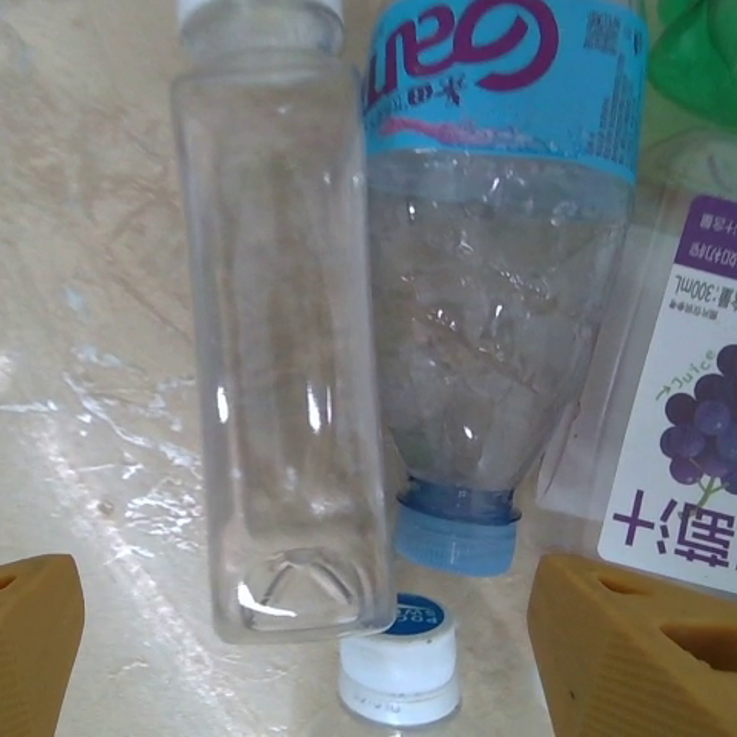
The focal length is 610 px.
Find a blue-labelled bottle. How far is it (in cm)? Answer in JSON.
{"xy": [498, 307], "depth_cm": 15.2}
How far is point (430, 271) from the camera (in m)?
0.15
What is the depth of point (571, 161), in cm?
13.7
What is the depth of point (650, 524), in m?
0.15
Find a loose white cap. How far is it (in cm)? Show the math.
Position in the image: (398, 662)
Edges: (340, 660), (455, 660)
Size in the image = 455 - 340 = 115 px
True size: about 2.9 cm
Depth = focal length * true size / size in the image = 610 * 2.9 / 115 = 15.4 cm
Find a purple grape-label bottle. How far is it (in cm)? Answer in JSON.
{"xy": [713, 416], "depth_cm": 14.8}
